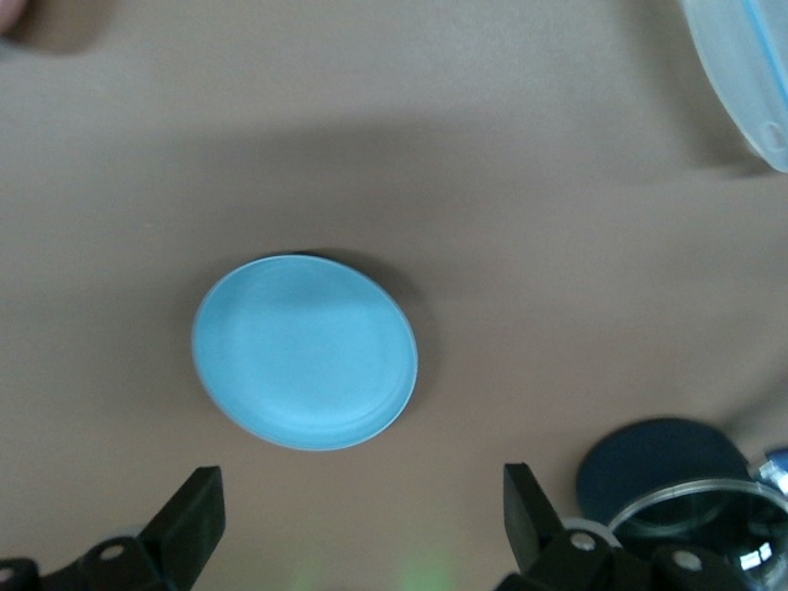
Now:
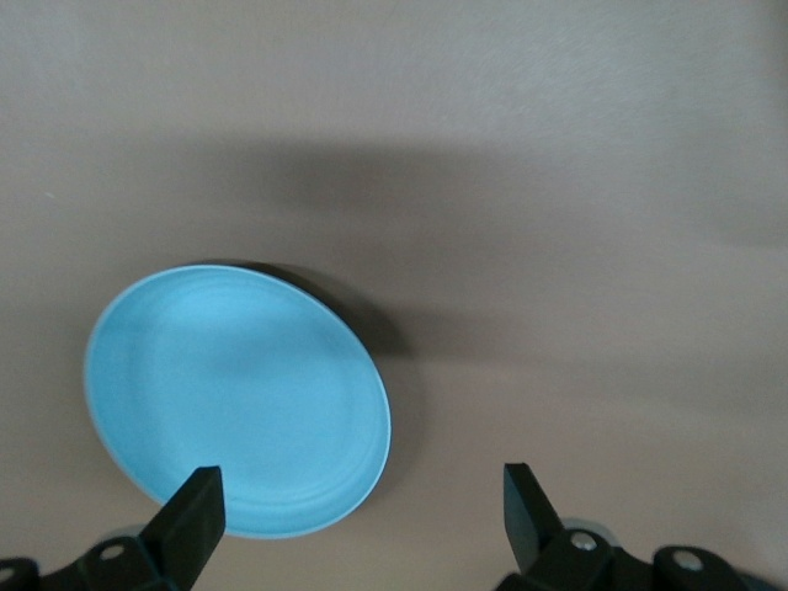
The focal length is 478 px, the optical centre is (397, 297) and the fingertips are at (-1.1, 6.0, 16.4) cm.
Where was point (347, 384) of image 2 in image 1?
[380, 328]
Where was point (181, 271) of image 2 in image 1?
[249, 266]
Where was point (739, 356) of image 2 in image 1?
[652, 264]
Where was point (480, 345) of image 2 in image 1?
[471, 281]
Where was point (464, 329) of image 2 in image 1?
[458, 270]
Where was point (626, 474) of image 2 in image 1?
[590, 362]
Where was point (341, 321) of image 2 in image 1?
[370, 280]
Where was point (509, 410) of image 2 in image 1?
[499, 327]
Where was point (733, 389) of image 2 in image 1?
[652, 289]
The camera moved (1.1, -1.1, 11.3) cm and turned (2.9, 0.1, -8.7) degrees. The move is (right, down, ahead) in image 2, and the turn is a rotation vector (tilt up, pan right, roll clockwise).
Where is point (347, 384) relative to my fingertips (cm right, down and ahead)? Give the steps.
Match in image 1: (380, 328)
Lens distortion: small
Without the rotation = (380, 328) rotated by (-2.9, -0.1, 8.7) degrees = (373, 349)
Disparity in y = 349 − 384 = -35 px
Pixels from centre = 349 − 297 = 52 px
Depth = (focal length × move down − pixels from centre × move ahead) ÷ disparity = (478 × (-1.1) − 52 × 11.3) ÷ (-35) = (-525.8 − 587.6) ÷ (-35) = -1113.4 ÷ (-35) = 31.8 cm
Right of the camera = (x − centre x) × depth ÷ focal length = (347 − 397) × 31.8 ÷ 478 = -3.3 cm
Down from the camera = (y − centre y) × depth ÷ focal length = (384 − 297) × 31.8 ÷ 478 = 5.8 cm
Offset = (right, down, depth) − fingertips = (-3.3, 5.8, 31.8) − (-1.1, 6.0, 16.4) = (-2.2, -0.2, 15.4) cm
If I closed now, would that point be between the fingertips? no
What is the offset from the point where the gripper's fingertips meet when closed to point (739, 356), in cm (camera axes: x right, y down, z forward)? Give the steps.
Match in image 1: (652, 264)
Lens distortion: small
Without the rotation = (652, 264) rotated by (-2.9, -0.1, 8.7) degrees = (651, 327)
Disparity in x = 651 − 739 = -88 px
Pixels from centre = 651 − 397 = 254 px
Depth = (focal length × move right − pixels from centre × move ahead) ÷ disparity = (478 × 1.1 − 254 × 11.3) ÷ (-88) = (525.8 − 2870.2) ÷ (-88) = -2344.4 ÷ (-88) = 26.6 cm
Right of the camera ≈ 19.3 cm
Down from the camera ≈ 3.3 cm
Offset = (right, down, depth) − fingertips = (19.3, 3.3, 26.6) − (-1.1, 6.0, 16.4) = (20.4, -2.7, 10.2) cm
If I closed now, would that point be between the fingertips? no
